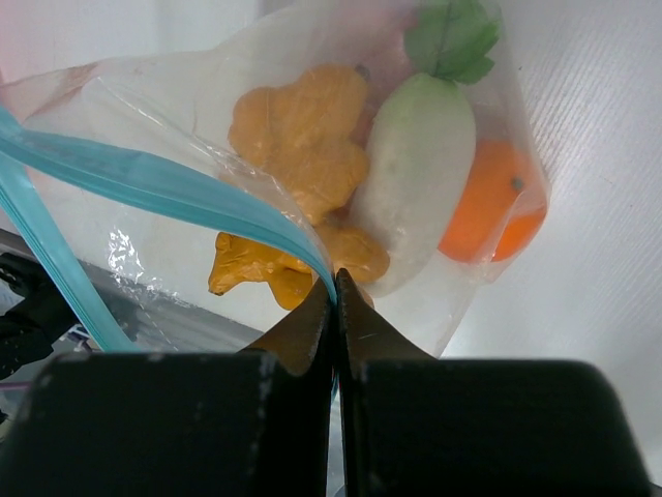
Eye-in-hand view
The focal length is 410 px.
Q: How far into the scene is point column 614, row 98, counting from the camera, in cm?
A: about 24.5 cm
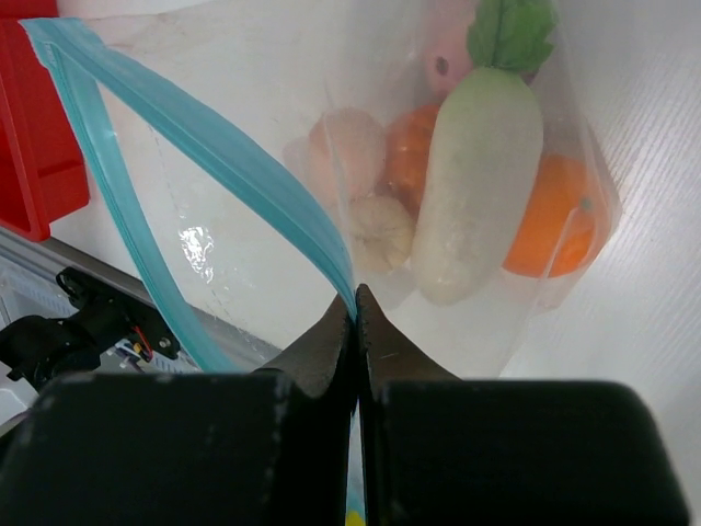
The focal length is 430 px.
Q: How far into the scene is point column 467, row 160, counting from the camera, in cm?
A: about 28.1 cm
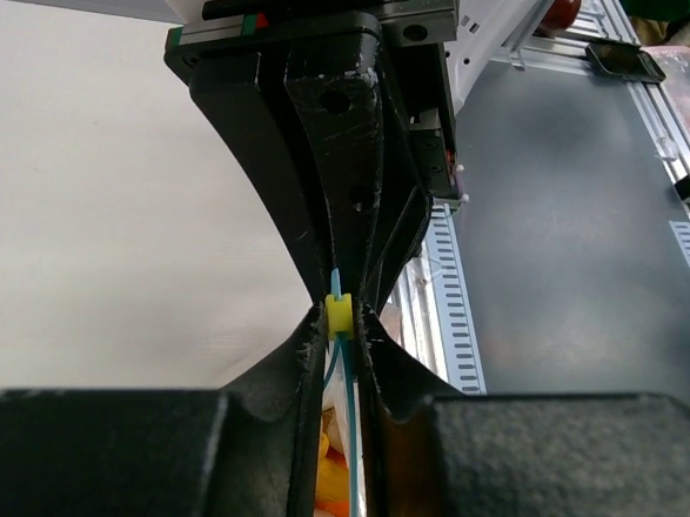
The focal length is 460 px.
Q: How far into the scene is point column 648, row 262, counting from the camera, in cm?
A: about 59.4 cm
